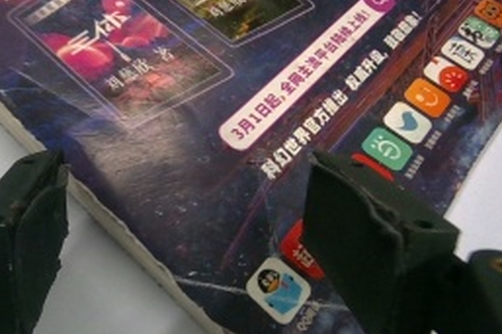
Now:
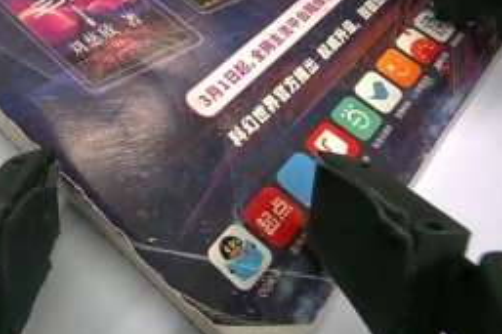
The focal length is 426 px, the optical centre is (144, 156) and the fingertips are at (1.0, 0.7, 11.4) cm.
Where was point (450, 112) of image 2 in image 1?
[480, 141]
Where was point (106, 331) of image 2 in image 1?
out of view
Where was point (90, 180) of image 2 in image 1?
[131, 215]
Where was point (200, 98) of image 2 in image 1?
[232, 131]
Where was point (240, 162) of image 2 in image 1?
[275, 195]
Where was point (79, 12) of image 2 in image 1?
[113, 48]
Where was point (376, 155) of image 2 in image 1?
[409, 185]
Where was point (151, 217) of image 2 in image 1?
[190, 251]
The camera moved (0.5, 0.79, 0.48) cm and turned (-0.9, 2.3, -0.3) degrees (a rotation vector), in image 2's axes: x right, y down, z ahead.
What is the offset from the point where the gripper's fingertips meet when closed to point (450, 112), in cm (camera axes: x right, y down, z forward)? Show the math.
Match in image 1: (480, 141)
Lens distortion: small
Without the rotation = (480, 141) rotated by (0.9, -2.3, 0.3) degrees = (453, 137)
Disparity in y = 137 − 112 = 25 px
Pixels from centre = 137 − 156 = -19 px
Depth = (focal length × move down − pixels from centre × move ahead) / disparity = (426 × 0.79 − (-19) × 0.48) / 25 = (336.54 − (-9.12)) / 25 = 345.66 / 25 = 13.8 cm
Right of the camera = (x − centre x) × depth / focal length = (450 − 144) × 13.8 / 426 = 9.9 cm
Down from the camera = (y − centre y) × depth / focal length = (112 − 156) × 13.8 / 426 = -1.4 cm
From the fingertips = (right, down, depth) − fingertips = (9.9, -1.4, 13.8) − (1.0, 0.7, 11.4) = (8.9, -2.1, 2.4) cm
Would the fingertips close on that exact spot? no
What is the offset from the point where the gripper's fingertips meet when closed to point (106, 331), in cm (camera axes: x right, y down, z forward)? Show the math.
Match in image 1: out of view, so can't triangulate
Estimated depth ≈ 9.7 cm
Right of the camera = (x − centre x) × depth / focal length = (106 − 144) × 9.7 / 426 = -0.9 cm
Down from the camera = (y − centre y) × depth / focal length = (331 − 156) × 9.7 / 426 = 4.0 cm
From the fingertips = (right, down, depth) − fingertips = (-0.9, 4.0, 9.7) − (1.0, 0.7, 11.4) = (-1.9, 3.3, -1.7) cm
Would the fingertips close on that exact spot? no
